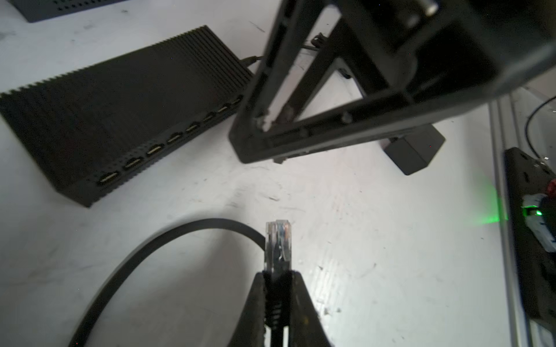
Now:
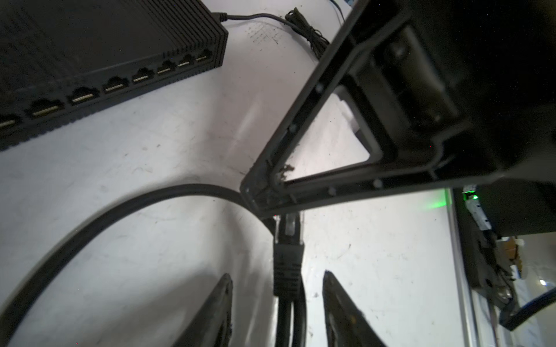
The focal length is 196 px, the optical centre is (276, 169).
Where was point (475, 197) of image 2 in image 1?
[538, 213]
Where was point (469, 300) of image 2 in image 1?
[525, 332]
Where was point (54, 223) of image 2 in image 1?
[141, 243]
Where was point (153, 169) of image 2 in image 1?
[202, 199]
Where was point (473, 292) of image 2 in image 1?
[532, 323]
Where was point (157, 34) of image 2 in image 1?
[202, 93]
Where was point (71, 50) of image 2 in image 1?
[147, 120]
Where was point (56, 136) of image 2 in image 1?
[139, 179]
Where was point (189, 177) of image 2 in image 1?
[228, 204]
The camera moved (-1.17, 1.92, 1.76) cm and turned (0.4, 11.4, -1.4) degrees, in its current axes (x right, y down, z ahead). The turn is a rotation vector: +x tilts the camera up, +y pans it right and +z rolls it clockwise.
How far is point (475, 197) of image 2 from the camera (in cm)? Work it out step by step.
Match in image 1: (538, 213)
Lens distortion: small
With the camera's turn undone = (538, 213) rotated by (-0.4, -11.4, 1.4) degrees = (451, 210)
Disparity in x = 451 - 475 = -24 px
Pixels from centre = 451 - 276 = 175 px
Depth = (focal length × move right - pixels from centre × move ahead) / disparity = (196 × (-1.17) - 175 × 1.76) / (-24) = (-229.32 - 308) / (-24) = -537.32 / (-24) = 22.4 cm
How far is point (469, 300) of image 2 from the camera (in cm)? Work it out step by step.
Match in image 1: (525, 332)
Lens distortion: small, but non-square pixels can throw off triangulation
Depth by eye ≈ 18.7 cm
